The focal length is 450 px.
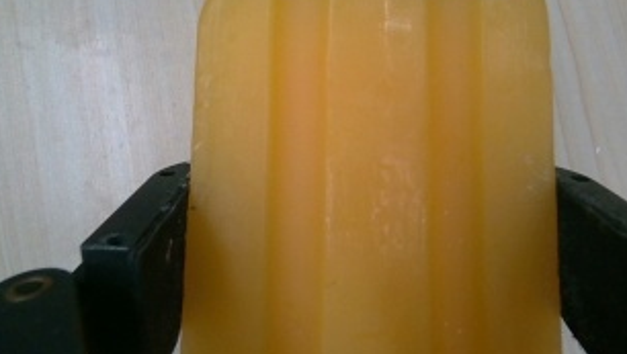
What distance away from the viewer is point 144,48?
0.692 ft

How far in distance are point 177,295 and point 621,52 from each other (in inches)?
9.85

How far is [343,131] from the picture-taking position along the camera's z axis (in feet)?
0.263

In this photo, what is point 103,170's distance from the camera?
206 mm

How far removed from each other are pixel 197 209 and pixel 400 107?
42 mm

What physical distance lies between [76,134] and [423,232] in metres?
0.183

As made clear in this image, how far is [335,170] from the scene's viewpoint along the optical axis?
80 millimetres

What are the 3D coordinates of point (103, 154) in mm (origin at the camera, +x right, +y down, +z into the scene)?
(-97, -11, 206)

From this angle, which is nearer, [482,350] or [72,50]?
[482,350]

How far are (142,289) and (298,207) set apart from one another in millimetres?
29

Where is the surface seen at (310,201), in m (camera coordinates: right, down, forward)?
(0.000, 0.004, 0.080)

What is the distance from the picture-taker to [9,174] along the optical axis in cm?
20.3

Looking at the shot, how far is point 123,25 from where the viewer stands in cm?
21.1

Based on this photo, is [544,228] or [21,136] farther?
[21,136]

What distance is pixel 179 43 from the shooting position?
0.696 ft

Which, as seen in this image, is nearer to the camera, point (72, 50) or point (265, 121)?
point (265, 121)

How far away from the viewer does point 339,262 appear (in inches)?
3.09
